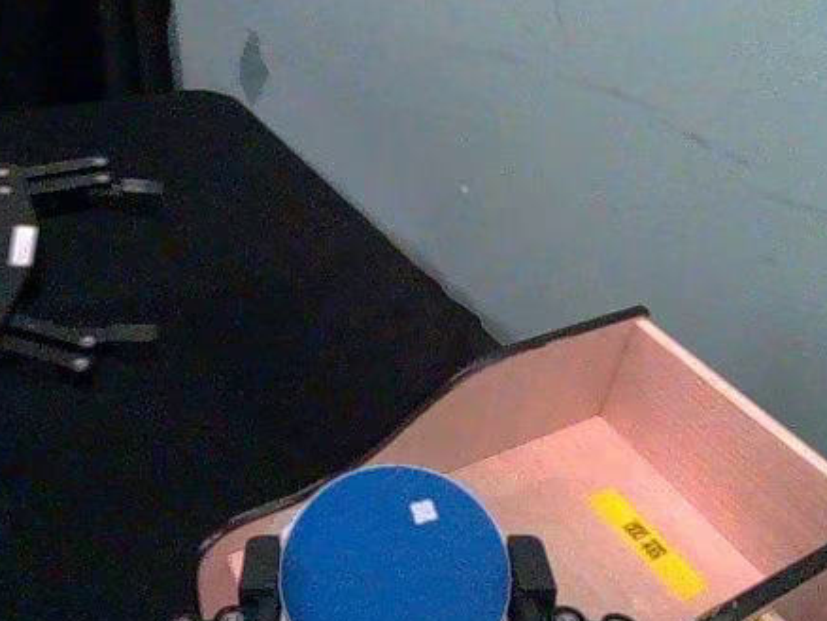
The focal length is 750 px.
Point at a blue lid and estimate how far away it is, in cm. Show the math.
Position in the image: (393, 576)
Opposite edges: (280, 577), (510, 577)
Apparent size = 510 - 280 = 230 px
Actual size: about 4.7 cm
Depth = focal length * actual size / apparent size = 750 * 4.7 / 230 = 15.3 cm
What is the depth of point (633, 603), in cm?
25.4
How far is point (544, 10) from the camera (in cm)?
39.3
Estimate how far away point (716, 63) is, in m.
0.319
